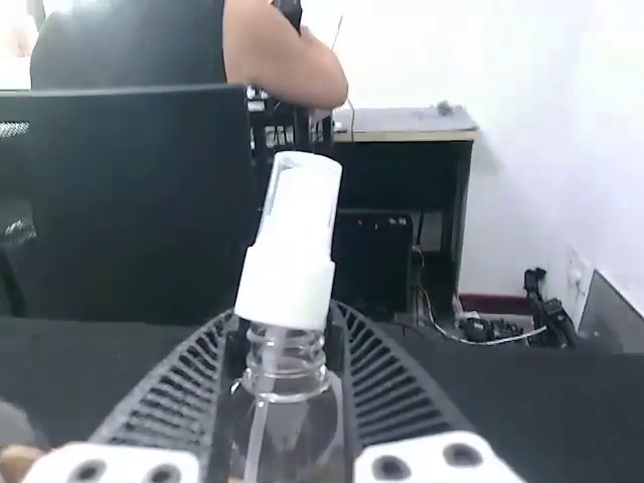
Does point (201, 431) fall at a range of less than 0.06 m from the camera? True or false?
false

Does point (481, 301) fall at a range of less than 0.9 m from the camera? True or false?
false

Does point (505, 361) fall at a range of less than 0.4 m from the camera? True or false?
true

